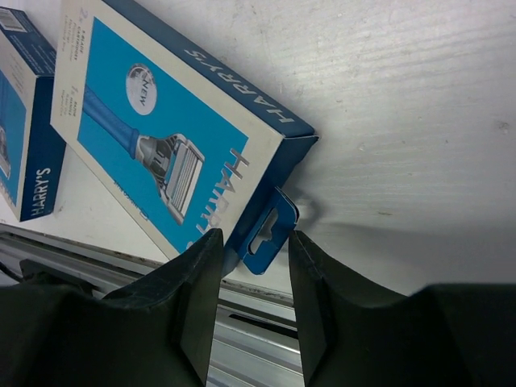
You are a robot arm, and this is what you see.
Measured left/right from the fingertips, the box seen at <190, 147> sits 3 cm left.
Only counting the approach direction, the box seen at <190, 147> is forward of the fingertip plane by 4 cm.
